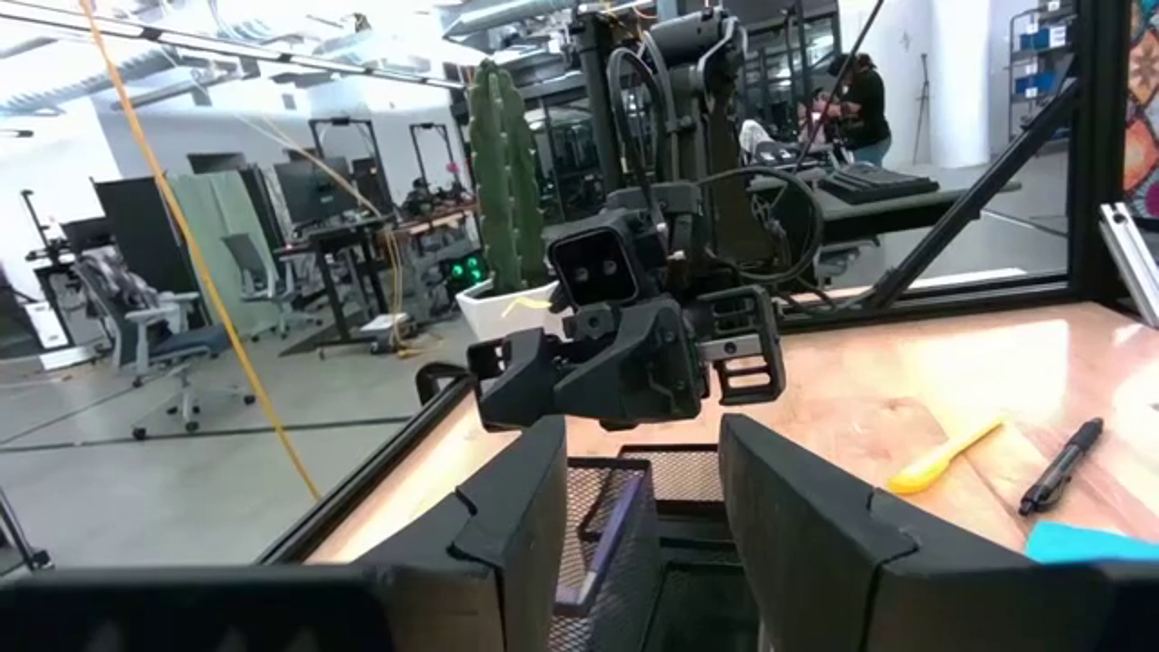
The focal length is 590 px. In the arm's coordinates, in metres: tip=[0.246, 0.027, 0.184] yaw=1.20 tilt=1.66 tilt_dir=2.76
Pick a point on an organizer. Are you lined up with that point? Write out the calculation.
Organizer: at (623, 517)
Going straight down, the gripper lands: below the image
Gap right in the image ≈ -0.012 m
Gap up in the image ≈ 0.148 m
Image right, in the arm's axes = (cos(yaw), sin(yaw)) = (cos(1.20), sin(1.20)) = (0.362, 0.932)
Image up, in the arm's axes = (-sin(yaw), cos(yaw)) = (-0.932, 0.362)
Move = gap right · image right + gap up · image up = -0.012 · (0.362, 0.932) + 0.148 · (-0.932, 0.362) = (-0.142, 0.042) m
New position = tip + move = (0.246, 0.027) + (-0.142, 0.042) = (0.104, 0.069) m
Distance to move = √((-0.142)² + 0.042²) = 0.148 m
Lined up (within 0.02 m)? 0.148 ≥ 0.02, so no
